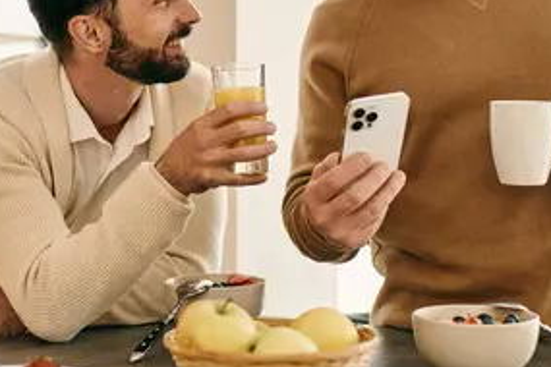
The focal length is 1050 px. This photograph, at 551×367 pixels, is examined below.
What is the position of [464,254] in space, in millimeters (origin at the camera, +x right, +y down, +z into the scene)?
(313, 116, 1781)

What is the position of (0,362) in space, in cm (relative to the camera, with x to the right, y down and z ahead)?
(-40, 26, 153)

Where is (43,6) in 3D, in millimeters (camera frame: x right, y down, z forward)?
(-465, -354, 2058)

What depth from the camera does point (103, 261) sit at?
5.36 feet

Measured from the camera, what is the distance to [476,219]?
1.79 m

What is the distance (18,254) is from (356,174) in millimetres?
581

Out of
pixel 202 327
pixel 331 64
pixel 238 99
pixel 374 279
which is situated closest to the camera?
pixel 202 327

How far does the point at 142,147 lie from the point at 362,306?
1394mm

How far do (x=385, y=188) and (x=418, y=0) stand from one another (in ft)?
1.64

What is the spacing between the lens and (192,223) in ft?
6.41

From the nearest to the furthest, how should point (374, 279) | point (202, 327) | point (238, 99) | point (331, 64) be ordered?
point (202, 327) → point (238, 99) → point (331, 64) → point (374, 279)

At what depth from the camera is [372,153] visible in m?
1.53

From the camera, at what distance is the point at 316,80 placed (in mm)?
1956

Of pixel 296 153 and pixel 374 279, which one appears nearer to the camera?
pixel 296 153

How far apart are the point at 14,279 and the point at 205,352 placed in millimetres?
654

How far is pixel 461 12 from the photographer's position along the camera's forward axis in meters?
1.87

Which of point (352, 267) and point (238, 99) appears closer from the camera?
point (238, 99)

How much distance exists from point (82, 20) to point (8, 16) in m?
2.52

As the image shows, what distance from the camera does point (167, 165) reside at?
64.5 inches

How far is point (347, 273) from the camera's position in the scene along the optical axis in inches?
125

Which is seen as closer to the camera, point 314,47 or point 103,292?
point 103,292

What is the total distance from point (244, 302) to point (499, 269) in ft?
1.52

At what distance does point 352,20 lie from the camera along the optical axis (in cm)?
193
